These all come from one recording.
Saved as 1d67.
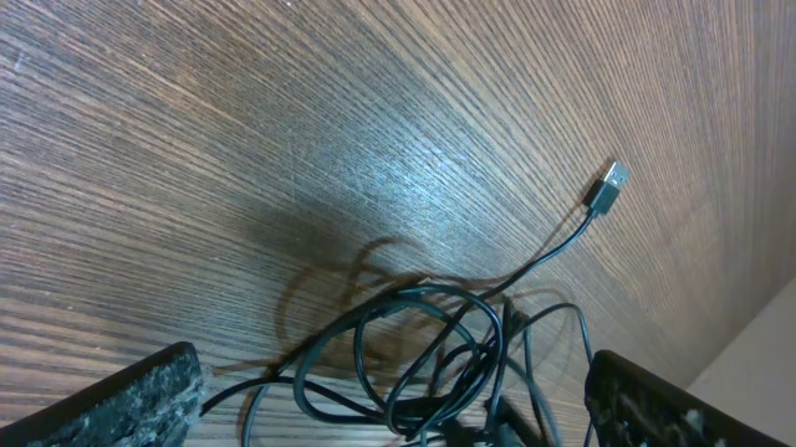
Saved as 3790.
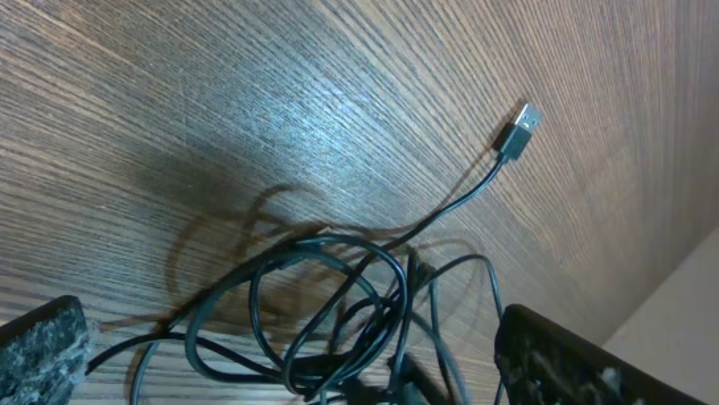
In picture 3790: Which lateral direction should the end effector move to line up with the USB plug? right
